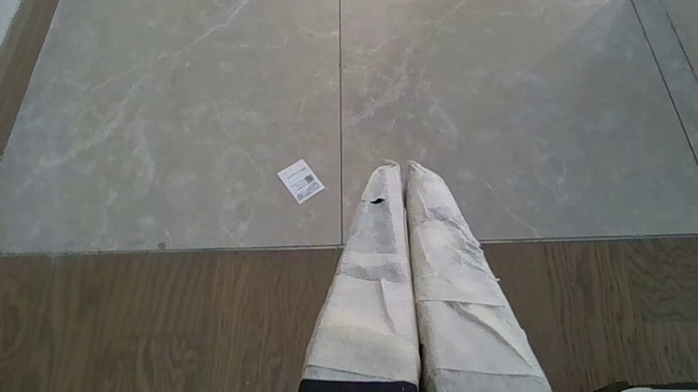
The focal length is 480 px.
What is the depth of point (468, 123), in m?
0.88
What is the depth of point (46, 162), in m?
0.84
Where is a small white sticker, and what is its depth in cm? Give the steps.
Pixel: (301, 182)
Edge pixels: (289, 165), (312, 196)
Span in the image = sqrt((312 - 289)**2 + (196 - 165)**2) = 39 px
Physical span ~ 7.1 cm
Distance = focal length * physical span / span in the image = 480 * 7.1 / 39 = 87.4 cm
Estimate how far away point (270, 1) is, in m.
1.04
